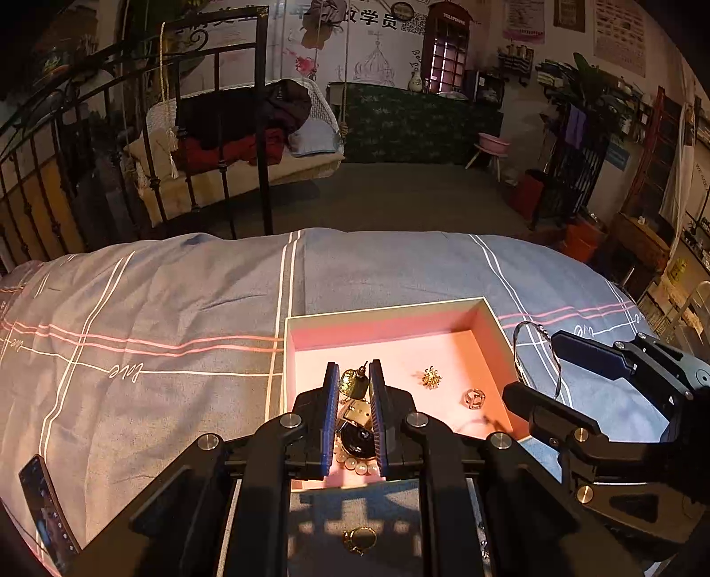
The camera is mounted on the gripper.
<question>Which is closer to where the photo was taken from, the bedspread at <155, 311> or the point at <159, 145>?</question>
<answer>the bedspread at <155, 311></answer>
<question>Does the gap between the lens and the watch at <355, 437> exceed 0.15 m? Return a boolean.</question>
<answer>true</answer>
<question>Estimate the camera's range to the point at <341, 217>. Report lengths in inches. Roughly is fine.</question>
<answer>about 58 in</answer>
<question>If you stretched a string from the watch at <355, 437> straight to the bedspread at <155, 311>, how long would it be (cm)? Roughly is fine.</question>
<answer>about 29 cm</answer>
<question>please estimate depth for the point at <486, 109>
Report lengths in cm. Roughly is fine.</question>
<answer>about 215 cm</answer>
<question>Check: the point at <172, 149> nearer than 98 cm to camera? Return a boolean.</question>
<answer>true</answer>
